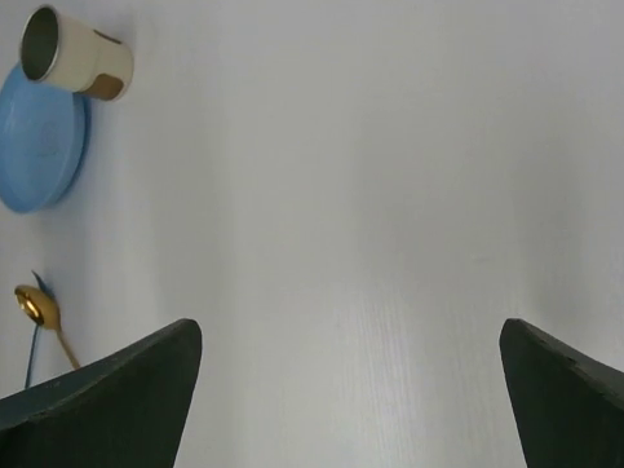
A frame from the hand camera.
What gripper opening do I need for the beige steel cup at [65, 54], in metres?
0.067
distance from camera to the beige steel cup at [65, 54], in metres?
0.487
